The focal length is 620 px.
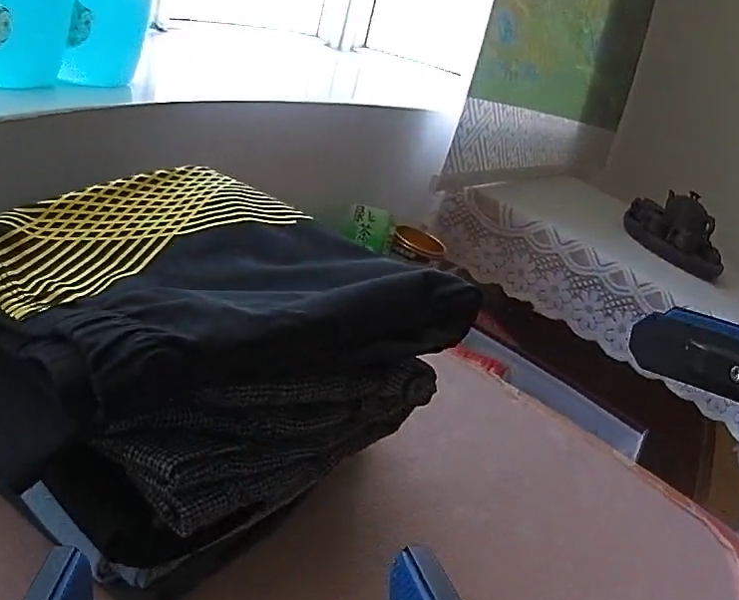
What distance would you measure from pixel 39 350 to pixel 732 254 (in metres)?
2.126

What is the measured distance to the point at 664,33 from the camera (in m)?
1.776

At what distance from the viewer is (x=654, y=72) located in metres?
1.840

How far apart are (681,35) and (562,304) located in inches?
55.29

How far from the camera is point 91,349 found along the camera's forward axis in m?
0.207

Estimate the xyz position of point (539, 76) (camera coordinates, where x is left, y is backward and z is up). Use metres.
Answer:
(-0.337, -1.097, 0.431)

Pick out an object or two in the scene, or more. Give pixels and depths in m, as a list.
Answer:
- black yellow-striped pants (192, 295): 0.254 m

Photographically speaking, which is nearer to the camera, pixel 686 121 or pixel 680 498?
pixel 680 498

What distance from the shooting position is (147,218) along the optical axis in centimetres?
36.7

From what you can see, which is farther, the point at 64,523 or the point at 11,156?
the point at 11,156

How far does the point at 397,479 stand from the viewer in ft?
1.371

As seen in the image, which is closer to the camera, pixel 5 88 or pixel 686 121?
pixel 5 88

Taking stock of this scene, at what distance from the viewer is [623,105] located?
1911 millimetres

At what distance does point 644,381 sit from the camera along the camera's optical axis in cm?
99.2

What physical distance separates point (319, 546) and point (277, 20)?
5.380 ft

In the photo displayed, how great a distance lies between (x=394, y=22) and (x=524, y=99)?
0.904 metres

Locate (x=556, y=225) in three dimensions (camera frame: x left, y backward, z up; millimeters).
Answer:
(-316, -995, 130)

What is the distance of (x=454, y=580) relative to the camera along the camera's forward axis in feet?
1.138
